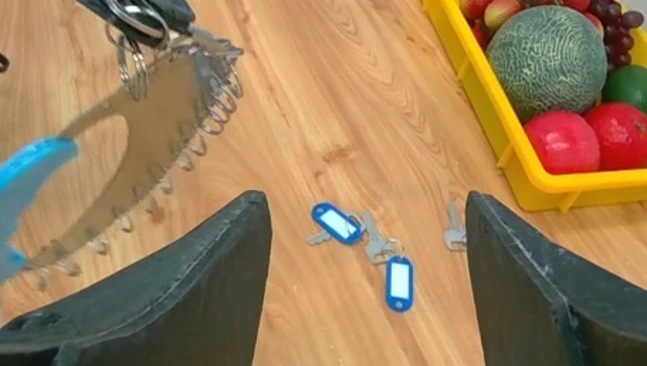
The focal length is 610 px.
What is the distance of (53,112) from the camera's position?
551 mm

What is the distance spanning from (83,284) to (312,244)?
0.567ft

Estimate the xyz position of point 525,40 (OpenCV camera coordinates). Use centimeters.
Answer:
(19.5, -13.7, 56.1)

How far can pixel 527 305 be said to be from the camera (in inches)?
3.68

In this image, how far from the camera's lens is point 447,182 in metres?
0.574

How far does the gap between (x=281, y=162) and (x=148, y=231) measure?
5.15 inches

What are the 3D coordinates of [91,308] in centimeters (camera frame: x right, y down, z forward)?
(-3.0, 1.6, 8.2)

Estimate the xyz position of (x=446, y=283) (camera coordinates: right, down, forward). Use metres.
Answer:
(0.103, 0.082, 0.505)

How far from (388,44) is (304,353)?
37.7cm

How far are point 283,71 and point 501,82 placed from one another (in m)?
0.223

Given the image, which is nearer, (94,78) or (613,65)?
(94,78)

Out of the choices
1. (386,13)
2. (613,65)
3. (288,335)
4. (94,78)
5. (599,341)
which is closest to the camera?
(599,341)

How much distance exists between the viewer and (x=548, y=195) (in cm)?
53.7

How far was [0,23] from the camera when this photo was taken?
24.03 inches

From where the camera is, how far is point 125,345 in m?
0.068

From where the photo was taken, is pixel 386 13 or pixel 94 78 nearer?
pixel 94 78

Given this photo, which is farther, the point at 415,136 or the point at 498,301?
the point at 415,136

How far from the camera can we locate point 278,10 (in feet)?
2.274

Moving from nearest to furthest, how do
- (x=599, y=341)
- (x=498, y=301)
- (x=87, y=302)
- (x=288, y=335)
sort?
(x=599, y=341) → (x=87, y=302) → (x=498, y=301) → (x=288, y=335)

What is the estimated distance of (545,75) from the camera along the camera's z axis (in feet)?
1.811

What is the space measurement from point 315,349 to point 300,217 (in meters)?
0.115

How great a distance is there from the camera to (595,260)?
543mm

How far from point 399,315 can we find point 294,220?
0.117m
